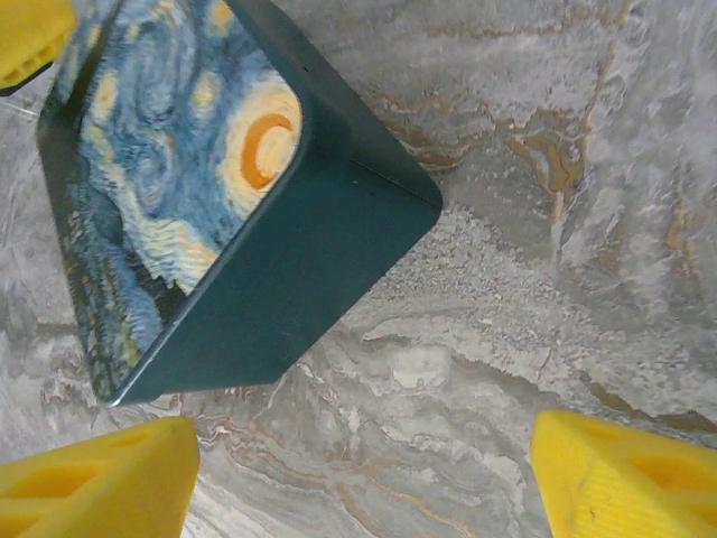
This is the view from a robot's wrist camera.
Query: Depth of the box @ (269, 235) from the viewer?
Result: 5in
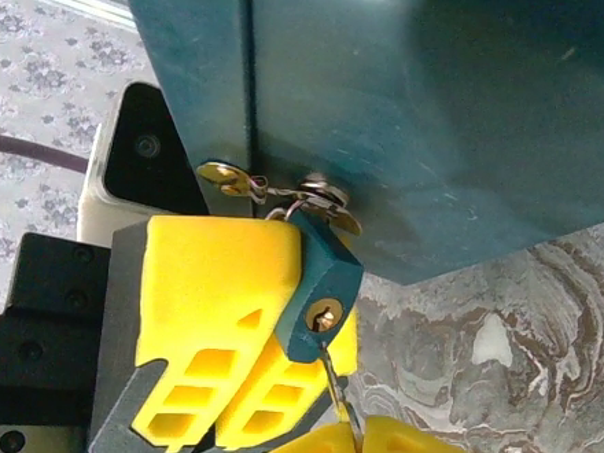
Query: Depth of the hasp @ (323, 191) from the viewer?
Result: 4in
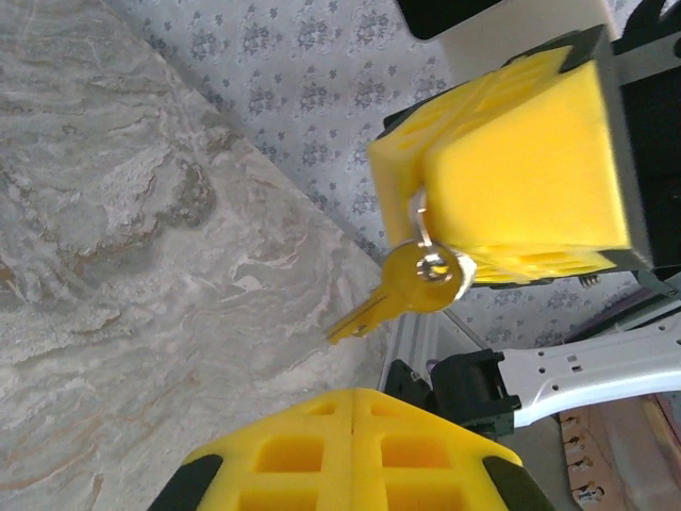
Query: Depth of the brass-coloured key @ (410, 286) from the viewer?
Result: 4in
